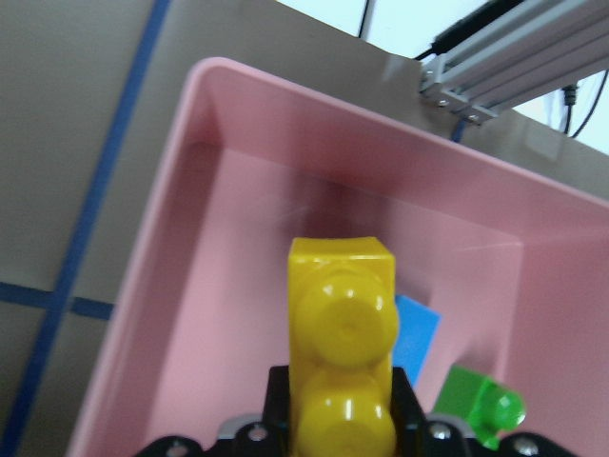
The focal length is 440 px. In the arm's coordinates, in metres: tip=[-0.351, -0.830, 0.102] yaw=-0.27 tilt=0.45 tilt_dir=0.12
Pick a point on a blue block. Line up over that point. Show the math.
Blue block: at (420, 321)
Going straight down, the gripper lands at: (341, 388)
Error right in the image ≈ 0.114 m
Error up in the image ≈ 0.001 m
Image right, in the arm's axes = (cos(yaw), sin(yaw)) = (cos(-0.27), sin(-0.27)) = (0.964, -0.267)
Image up, in the arm's axes = (-sin(yaw), cos(yaw)) = (0.267, 0.964)
Move = error right × image right + error up × image up = 0.114 × (0.964, -0.267) + 0.001 × (0.267, 0.964) = (0.110, -0.029) m
New position = tip + move = (-0.351, -0.830) + (0.110, -0.029) = (-0.241, -0.859) m
Length of the move = √(0.110² + (-0.029)²) = 0.114 m
Already lined up (within 0.02 m)? 0.114 ≥ 0.02, so no
